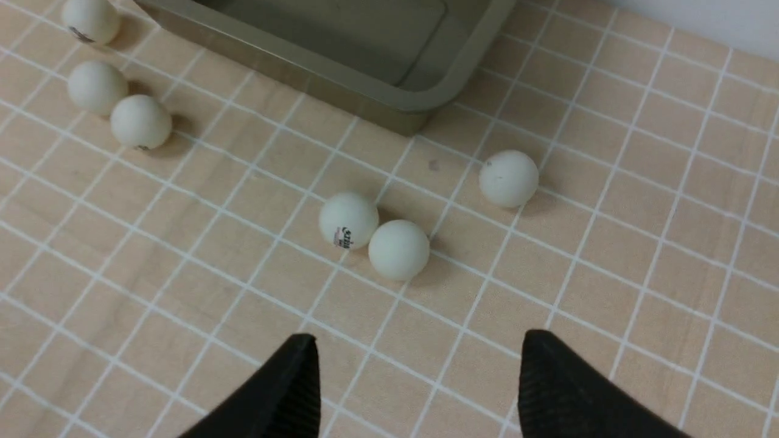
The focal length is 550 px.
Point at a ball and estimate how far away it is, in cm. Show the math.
Pixel: (398, 247)
Edge pixels: (377, 271), (420, 228)
Size in the image = sqrt((420 - 377)**2 + (271 - 228)**2) = 61 px
True size ~ 3.9 cm
Distance = focal length * true size / size in the image = 550 * 3.9 / 61 = 35.2 cm
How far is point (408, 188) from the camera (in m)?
0.403
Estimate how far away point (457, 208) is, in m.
0.397
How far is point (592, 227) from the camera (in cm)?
39.0
